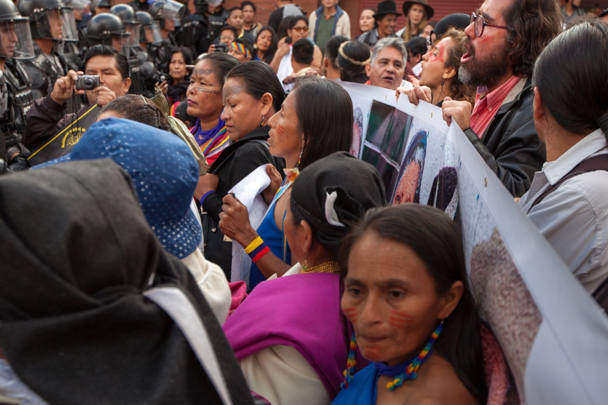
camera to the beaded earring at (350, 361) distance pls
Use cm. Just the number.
147.7
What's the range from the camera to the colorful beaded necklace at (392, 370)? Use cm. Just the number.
138.6
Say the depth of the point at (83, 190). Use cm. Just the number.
117.3
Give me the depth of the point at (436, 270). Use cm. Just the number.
135.6
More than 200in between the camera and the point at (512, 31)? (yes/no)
No
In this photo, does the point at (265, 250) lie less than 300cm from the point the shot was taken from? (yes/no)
Yes
